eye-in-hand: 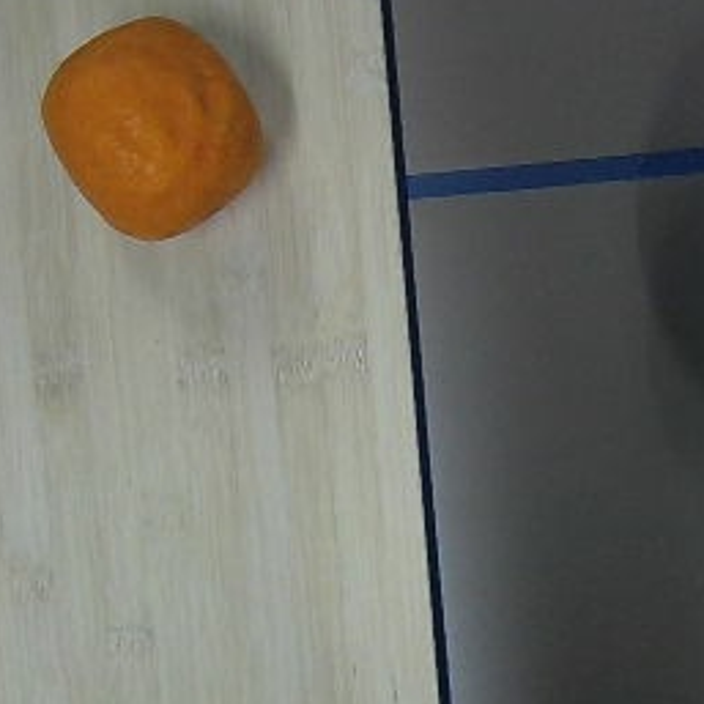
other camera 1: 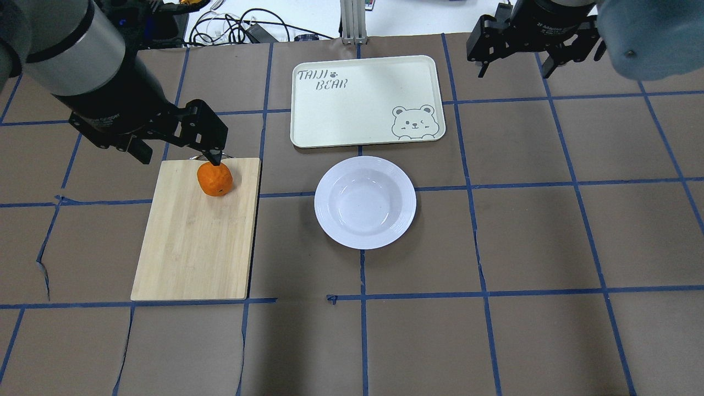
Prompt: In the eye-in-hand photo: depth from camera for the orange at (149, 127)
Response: 428mm.

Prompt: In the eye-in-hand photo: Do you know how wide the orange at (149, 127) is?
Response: 70mm.

